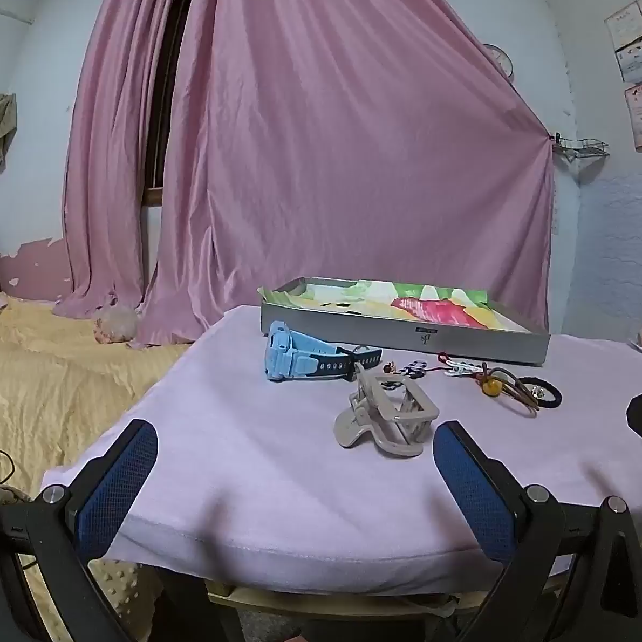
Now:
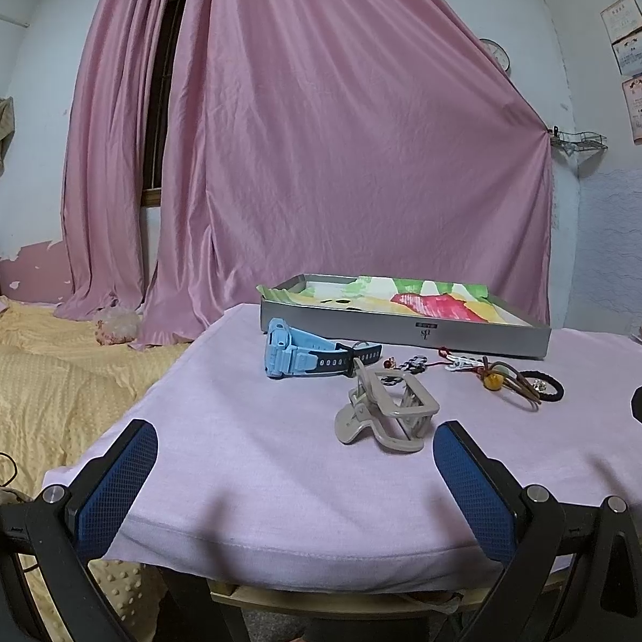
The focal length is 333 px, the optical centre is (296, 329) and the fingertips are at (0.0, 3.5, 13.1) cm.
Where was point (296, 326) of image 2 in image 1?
[297, 329]
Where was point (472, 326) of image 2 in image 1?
[472, 332]
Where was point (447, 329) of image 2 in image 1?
[447, 334]
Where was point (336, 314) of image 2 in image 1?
[337, 318]
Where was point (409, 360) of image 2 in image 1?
[409, 364]
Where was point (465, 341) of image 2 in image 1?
[465, 346]
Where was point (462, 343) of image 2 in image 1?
[461, 349]
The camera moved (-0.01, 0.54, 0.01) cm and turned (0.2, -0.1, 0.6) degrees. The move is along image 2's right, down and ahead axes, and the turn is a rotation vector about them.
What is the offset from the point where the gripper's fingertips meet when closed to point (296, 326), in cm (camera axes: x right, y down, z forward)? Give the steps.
In image 1: (297, 329)
Lens distortion: small
Without the rotation = (297, 329) rotated by (-0.2, 0.1, -0.6) degrees = (298, 330)
Disparity in y = 330 - 326 = 4 px, too small to triangulate
Depth ≈ 36.2 cm
Right of the camera = (x - centre x) · depth / focal length = (296 - 296) · 36.2 / 333 = 0.0 cm
Down from the camera = (y - centre y) · depth / focal length = (326 - 329) · 36.2 / 333 = -0.3 cm
From the fingertips = (right, down, depth) - fingertips = (0.0, -0.3, 36.2) - (0.0, 3.5, 13.1) = (0.0, -3.8, 23.1) cm
Between the fingers? no
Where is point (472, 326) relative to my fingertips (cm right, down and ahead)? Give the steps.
In image 1: (472, 332)
Lens distortion: too large to triangulate
Depth ≈ 31.5 cm
Right of the camera ≈ 18.6 cm
Down from the camera ≈ -0.3 cm
From the fingertips = (right, down, depth) - fingertips = (18.6, -0.3, 31.5) - (0.0, 3.5, 13.1) = (18.6, -3.8, 18.4) cm
Between the fingers? no
